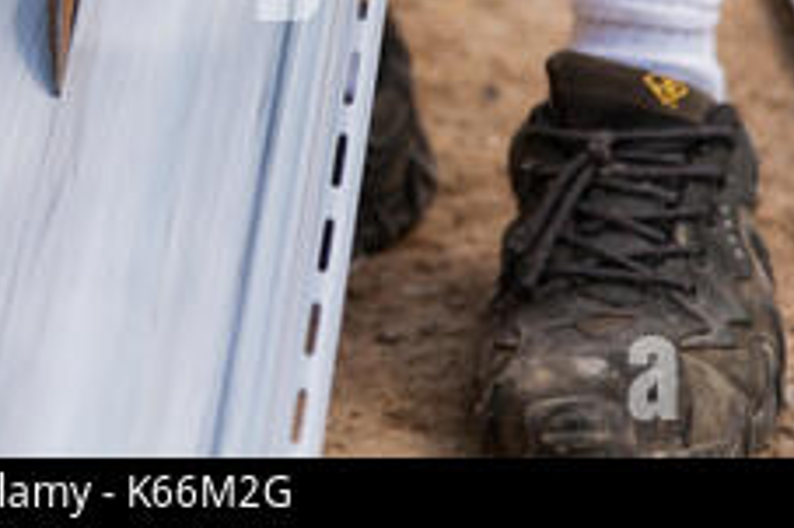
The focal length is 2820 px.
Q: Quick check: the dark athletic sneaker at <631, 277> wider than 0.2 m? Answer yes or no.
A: No
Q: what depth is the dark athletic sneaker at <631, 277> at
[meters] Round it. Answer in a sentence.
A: The depth is 1.2 m.
